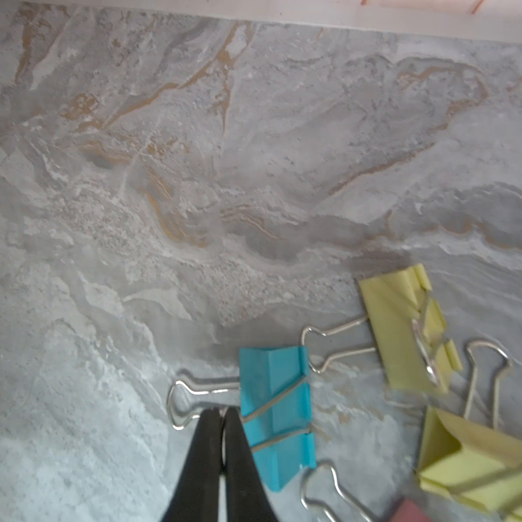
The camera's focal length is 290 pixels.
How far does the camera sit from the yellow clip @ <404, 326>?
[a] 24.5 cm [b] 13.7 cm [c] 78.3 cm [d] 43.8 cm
b
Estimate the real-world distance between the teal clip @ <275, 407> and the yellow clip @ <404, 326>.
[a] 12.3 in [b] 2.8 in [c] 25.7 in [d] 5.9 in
b
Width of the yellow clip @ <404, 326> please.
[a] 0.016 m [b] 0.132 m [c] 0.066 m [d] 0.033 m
d
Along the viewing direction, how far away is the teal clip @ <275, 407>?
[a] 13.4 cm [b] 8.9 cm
a
